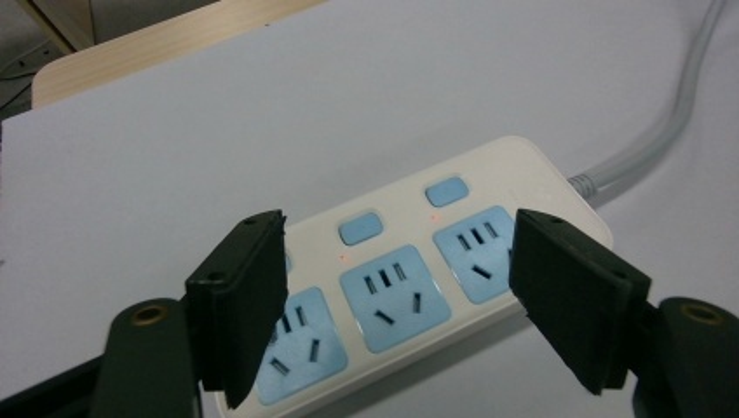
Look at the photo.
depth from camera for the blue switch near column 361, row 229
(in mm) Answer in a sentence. The blue switch near column 361, row 229 appears at a camera distance of 164 millimeters.
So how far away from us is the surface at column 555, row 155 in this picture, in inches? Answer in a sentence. From the viewpoint of this photo, the surface at column 555, row 155 is 8.3 inches away.
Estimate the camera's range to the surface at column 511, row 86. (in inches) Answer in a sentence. In this image, the depth of the surface at column 511, row 86 is roughly 9.5 inches.
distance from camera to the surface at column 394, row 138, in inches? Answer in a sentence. The camera is separated from the surface at column 394, row 138 by 8.9 inches.
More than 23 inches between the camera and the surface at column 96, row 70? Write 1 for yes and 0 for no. 0
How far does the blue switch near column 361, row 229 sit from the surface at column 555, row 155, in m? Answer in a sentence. In the real scene, the surface at column 555, row 155 and the blue switch near column 361, row 229 are separated by 0.123 meters, point to point.
